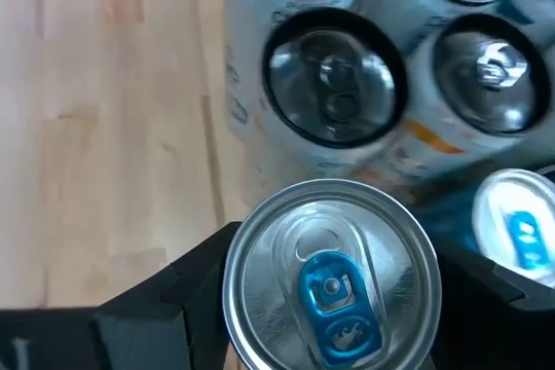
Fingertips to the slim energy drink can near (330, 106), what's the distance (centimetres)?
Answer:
4.5 centimetres
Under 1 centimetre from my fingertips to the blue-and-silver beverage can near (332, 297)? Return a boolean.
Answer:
false
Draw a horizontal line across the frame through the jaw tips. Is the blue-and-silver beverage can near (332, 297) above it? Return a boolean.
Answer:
false
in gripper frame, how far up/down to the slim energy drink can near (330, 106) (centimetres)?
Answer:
4.0 centimetres up
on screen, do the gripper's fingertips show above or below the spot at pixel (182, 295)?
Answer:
above
